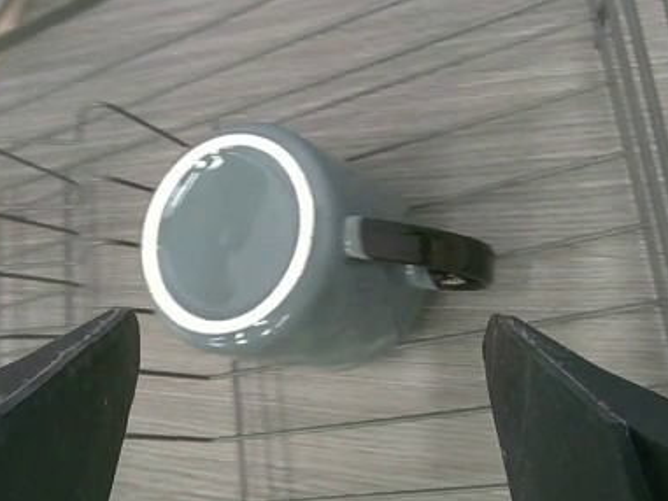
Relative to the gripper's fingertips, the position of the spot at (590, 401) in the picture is lower.
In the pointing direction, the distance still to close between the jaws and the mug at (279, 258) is 0.061 metres.
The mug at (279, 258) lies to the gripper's left.
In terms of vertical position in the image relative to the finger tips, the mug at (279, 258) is further up.
